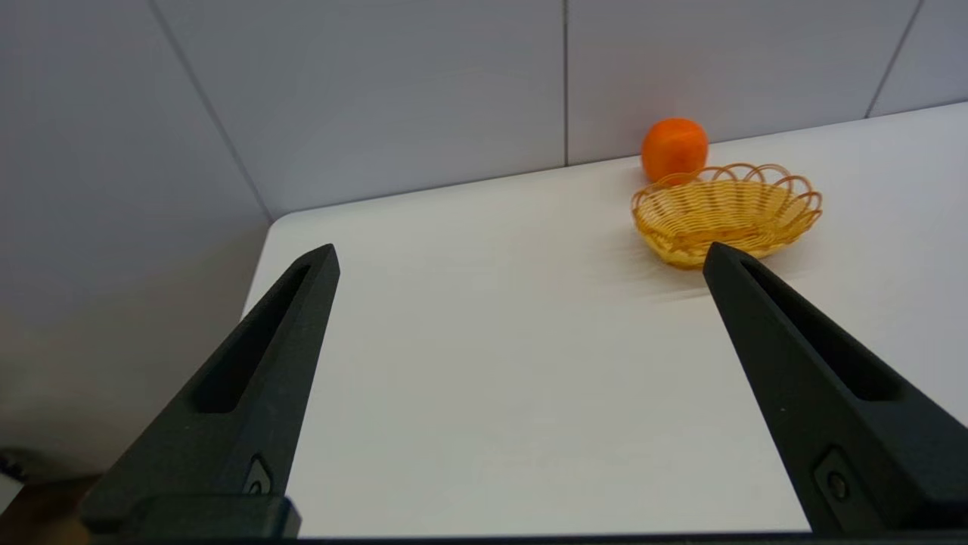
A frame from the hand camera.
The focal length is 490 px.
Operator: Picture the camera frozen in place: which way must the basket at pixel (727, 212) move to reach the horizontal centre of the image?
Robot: left
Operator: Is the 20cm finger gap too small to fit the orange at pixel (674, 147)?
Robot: no
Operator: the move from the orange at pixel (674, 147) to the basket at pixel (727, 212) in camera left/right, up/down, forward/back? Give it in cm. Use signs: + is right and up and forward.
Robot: [+4.7, -7.5, -2.6]
